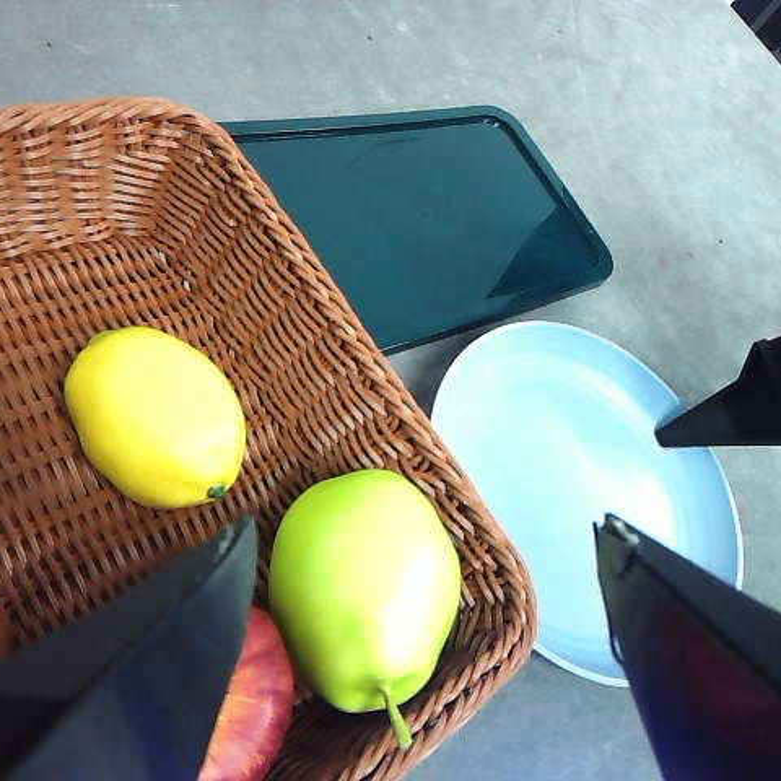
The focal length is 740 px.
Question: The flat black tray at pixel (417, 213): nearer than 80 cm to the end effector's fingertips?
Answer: yes

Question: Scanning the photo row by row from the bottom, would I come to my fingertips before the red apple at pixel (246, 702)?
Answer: no

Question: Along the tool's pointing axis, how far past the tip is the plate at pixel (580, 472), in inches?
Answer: 10.5 in

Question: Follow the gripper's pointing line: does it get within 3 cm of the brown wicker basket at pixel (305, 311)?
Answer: no

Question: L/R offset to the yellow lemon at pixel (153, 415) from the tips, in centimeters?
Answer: 10.0 cm left

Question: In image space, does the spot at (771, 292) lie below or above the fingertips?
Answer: above

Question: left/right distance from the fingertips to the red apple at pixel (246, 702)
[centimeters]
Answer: 1.4 cm left

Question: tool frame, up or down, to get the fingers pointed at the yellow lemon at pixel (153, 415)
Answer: down

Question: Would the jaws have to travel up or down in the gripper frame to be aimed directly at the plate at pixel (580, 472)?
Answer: down

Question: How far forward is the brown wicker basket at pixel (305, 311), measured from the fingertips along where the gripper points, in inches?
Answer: 8.1 in

